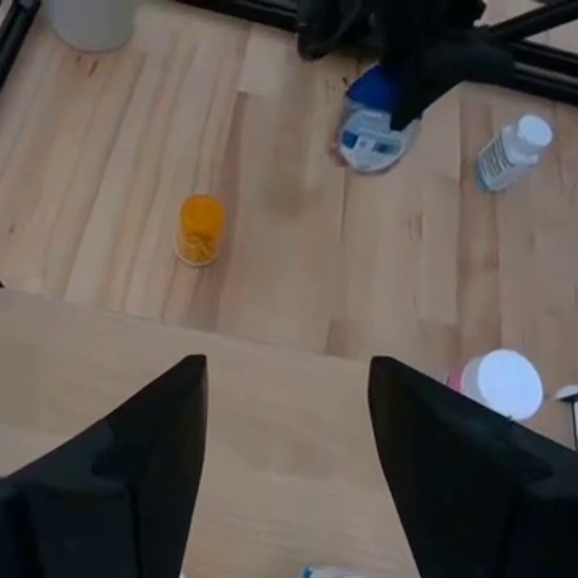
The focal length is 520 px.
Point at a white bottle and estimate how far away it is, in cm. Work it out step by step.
Pixel: (508, 158)
Edges: (496, 136), (529, 169)
Span in the image = √((529 - 496)² + (169 - 136)²) = 47 px
True span ≈ 5.2 cm
Depth = focal length × true span / span in the image = 520 × 5.2 / 47 = 57.5 cm
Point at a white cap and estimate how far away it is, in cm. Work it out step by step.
Pixel: (508, 379)
Edges: (479, 364), (540, 402)
Span in the image = √((540 - 479)² + (402 - 364)²) = 72 px
True span ≈ 3.7 cm
Depth = focal length × true span / span in the image = 520 × 3.7 / 72 = 26.7 cm
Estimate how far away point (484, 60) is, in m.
0.339
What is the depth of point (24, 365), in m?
0.312
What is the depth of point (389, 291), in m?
0.546
